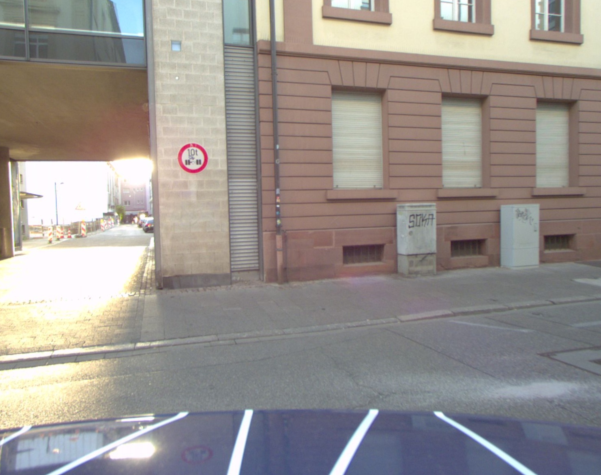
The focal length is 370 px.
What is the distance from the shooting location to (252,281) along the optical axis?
7472 mm

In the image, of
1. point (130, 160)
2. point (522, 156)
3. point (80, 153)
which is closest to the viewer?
point (522, 156)

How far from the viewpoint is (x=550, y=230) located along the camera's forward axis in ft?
32.5

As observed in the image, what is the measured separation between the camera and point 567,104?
1000cm

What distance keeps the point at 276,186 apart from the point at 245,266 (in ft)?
5.60

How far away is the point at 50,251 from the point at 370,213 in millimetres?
16033

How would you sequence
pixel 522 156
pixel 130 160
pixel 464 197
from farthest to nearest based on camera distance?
pixel 130 160 → pixel 522 156 → pixel 464 197

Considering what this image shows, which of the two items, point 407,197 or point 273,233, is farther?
point 407,197

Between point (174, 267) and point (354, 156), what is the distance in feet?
14.4

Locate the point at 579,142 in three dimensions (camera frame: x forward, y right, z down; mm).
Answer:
(10230, 6795, -2389)

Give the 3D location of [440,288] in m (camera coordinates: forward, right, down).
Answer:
(7.81, 2.66, 0.99)

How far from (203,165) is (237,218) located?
125cm

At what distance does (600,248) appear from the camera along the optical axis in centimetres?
1053

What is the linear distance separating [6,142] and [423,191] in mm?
13288

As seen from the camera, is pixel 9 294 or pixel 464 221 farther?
pixel 464 221

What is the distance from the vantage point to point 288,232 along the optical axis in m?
7.41

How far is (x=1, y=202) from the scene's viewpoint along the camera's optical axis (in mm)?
12397

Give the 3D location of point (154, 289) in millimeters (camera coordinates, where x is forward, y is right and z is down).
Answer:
(6545, -2746, 971)

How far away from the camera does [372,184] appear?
8324mm

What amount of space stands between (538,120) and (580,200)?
2.33 meters

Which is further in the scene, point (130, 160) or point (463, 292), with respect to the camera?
point (130, 160)

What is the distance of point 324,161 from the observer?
7634mm

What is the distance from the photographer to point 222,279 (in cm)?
704
